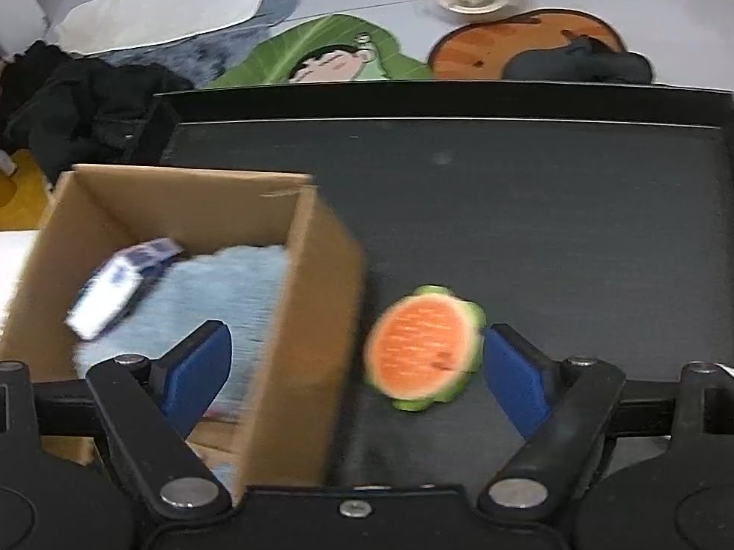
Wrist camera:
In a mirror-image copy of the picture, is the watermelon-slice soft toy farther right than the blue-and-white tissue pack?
no
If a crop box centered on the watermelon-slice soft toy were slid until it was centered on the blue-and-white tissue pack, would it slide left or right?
left
